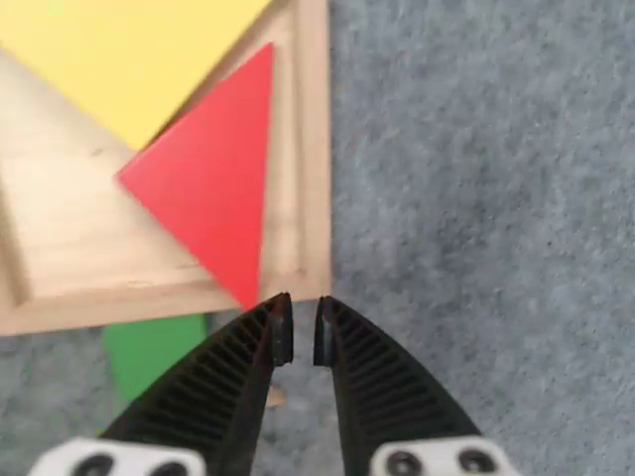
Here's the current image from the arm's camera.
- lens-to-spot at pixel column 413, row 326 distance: 20.9 centimeters.
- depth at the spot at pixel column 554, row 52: 17.9 centimeters.
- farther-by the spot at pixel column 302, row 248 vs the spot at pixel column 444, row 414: 8.9 centimeters.
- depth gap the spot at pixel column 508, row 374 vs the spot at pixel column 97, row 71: 10.5 centimeters.
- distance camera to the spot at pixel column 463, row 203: 19.3 centimeters.
